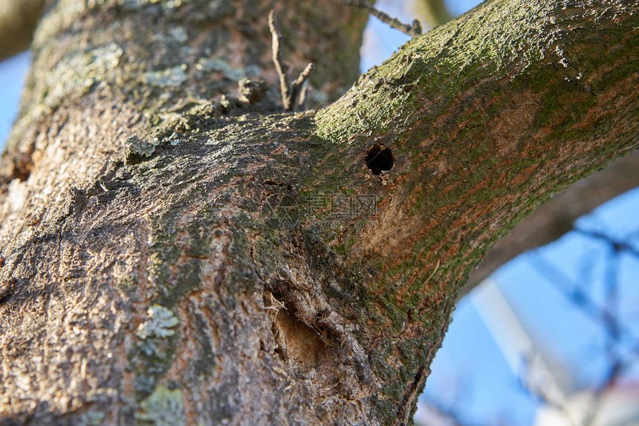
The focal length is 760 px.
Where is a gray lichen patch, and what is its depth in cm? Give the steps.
Pixel: (80, 73)
Endpoints: (43, 96), (121, 47)
Span in the image = √((121 - 43)² + (96 - 47)²) = 92 px
True span ≈ 4.6 cm
Distance from the camera = focal length · true span / span in the image = 760 · 4.6 / 92 = 38.0 cm
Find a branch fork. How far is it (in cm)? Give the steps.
Pixel: (284, 68)
Endpoints: (270, 11), (294, 107)
Span in the image = √((294 - 270)² + (107 - 11)²) = 99 px
True span ≈ 4.5 cm
Distance from the camera = focal length · true span / span in the image = 760 · 4.5 / 99 = 34.5 cm
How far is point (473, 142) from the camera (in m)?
0.294
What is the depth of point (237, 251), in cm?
27.2
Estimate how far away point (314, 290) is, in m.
0.287
